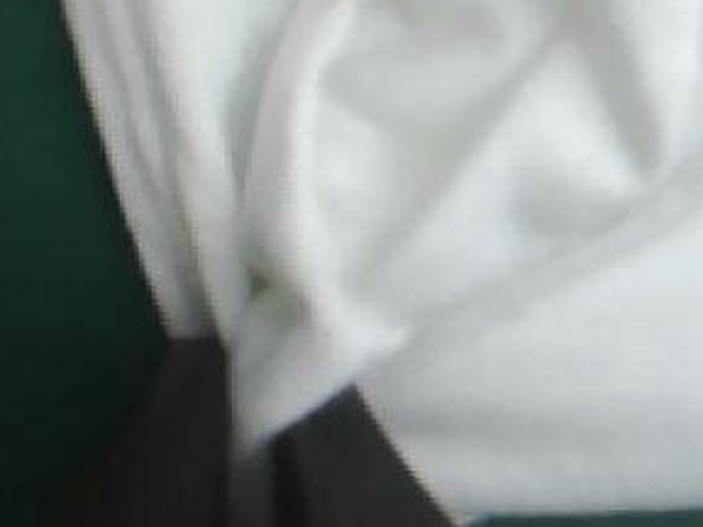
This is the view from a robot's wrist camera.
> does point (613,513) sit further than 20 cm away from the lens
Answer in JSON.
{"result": false}
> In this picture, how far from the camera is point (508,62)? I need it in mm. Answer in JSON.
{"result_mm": 111}
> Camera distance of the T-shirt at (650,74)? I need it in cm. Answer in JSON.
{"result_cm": 11.2}
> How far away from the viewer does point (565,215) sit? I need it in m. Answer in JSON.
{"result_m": 0.114}
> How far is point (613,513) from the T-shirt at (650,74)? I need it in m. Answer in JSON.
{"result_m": 0.043}
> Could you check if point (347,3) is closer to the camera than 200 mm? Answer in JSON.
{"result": true}
